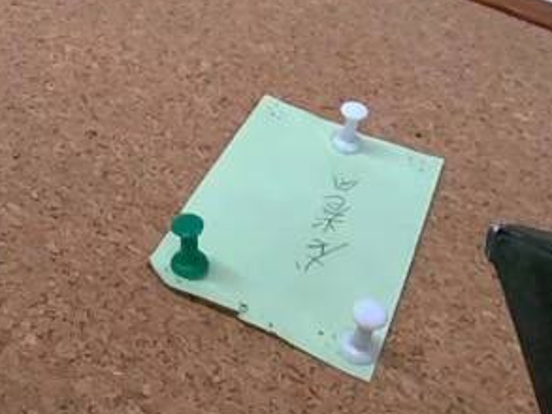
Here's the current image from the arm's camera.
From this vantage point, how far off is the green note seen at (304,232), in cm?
17.2 centimeters or so.

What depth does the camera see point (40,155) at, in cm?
It's roughly 17.6 centimeters from the lens.

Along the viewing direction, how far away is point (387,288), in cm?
That's 16.5 centimeters.

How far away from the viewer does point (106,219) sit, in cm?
The camera is 16.4 centimeters from point (106,219).

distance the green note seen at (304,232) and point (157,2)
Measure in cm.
approx 11.0 centimeters

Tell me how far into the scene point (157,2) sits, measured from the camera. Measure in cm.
Estimated at 24.1 centimeters.

